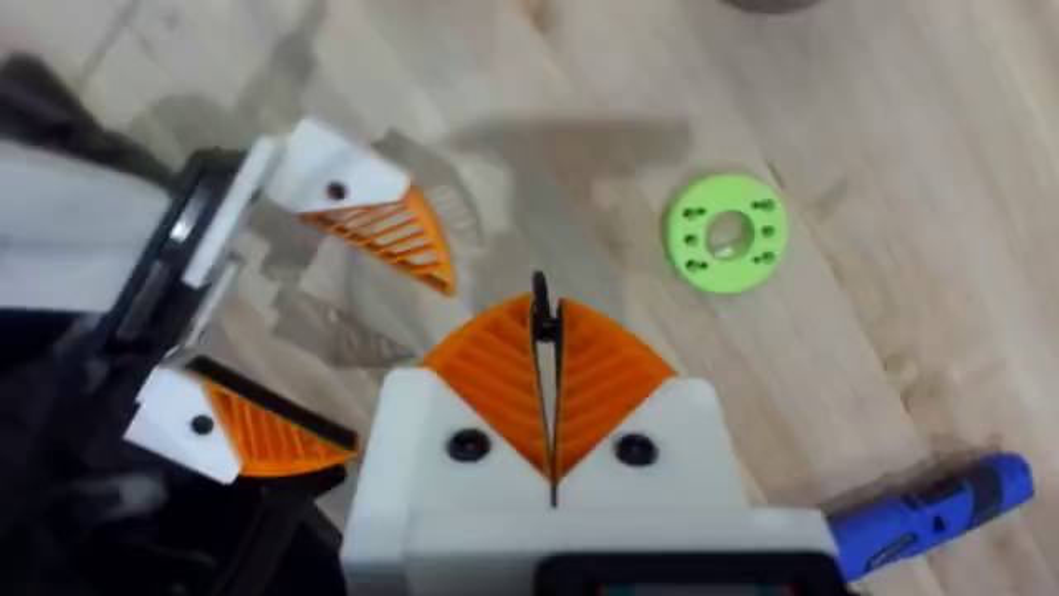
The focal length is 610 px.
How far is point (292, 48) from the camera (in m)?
0.413
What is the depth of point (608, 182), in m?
0.446
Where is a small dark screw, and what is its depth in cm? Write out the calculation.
Position in the image: (469, 444)
Endpoints: (447, 446), (490, 446)
Span in pixels = 490 - 447 = 43 px
Physical span: about 1.0 cm
Depth = focal length * physical span / span in pixels = 610 * 1.0 / 43 = 14.2 cm
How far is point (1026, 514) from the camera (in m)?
0.538
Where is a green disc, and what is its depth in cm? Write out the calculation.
Position in the image: (730, 201)
Endpoints: (666, 233), (786, 233)
Span in pixels = 786 - 666 = 120 px
Physical span: about 8.9 cm
Depth = focal length * physical span / span in pixels = 610 * 8.9 / 120 = 45.2 cm
